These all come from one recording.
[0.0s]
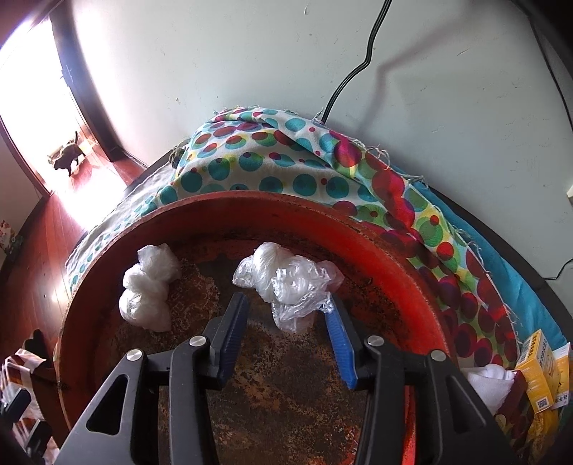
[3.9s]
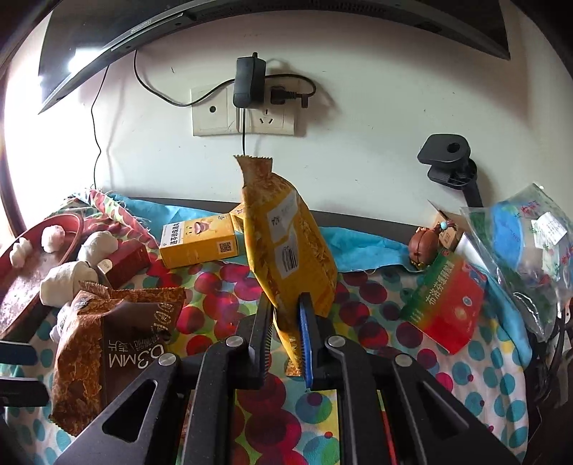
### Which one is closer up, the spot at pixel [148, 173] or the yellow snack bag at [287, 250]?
the yellow snack bag at [287, 250]

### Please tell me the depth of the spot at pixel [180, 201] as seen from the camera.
38.0 cm

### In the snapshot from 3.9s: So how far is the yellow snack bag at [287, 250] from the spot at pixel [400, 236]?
25.0 cm

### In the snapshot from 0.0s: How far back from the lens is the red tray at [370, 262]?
15.6 cm

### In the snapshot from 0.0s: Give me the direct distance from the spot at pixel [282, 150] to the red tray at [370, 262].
15.2 cm

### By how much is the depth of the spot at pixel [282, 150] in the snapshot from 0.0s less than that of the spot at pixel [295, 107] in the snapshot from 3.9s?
3.8 cm

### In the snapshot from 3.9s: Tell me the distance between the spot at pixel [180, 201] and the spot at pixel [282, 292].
35.1 cm

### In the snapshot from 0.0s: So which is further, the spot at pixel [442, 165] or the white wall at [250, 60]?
the white wall at [250, 60]

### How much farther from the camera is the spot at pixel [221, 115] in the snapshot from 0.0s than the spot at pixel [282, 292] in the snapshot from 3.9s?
16.9 cm

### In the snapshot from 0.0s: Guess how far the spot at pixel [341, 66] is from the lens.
18.8 cm

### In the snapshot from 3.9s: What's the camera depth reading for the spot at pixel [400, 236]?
29.9 cm

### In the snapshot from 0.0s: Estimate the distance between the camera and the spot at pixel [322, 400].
12.6 cm

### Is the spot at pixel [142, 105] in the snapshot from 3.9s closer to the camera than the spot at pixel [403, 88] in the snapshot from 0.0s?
no

